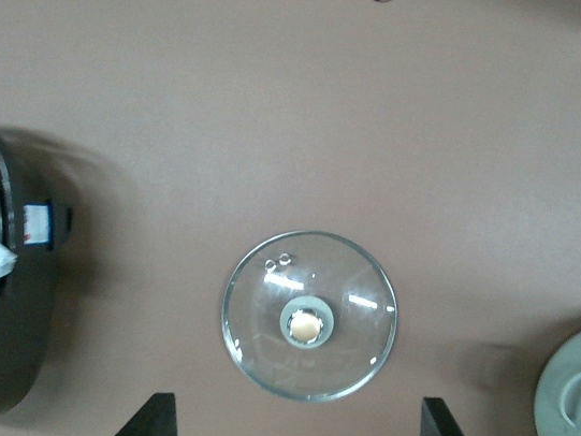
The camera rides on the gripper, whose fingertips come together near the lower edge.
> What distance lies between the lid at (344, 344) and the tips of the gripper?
That's about 421 millimeters.
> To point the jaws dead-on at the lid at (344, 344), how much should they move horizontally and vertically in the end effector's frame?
To line the gripper up with the lid at (344, 344) in its own frame, it should move 36 millimeters to the right and 88 millimeters down.
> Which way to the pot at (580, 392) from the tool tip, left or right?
For the pot, it's right.
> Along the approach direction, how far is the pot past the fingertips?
Approx. 300 millimeters.
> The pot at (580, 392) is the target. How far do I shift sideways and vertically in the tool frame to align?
Shift 302 millimeters to the right and 113 millimeters down.
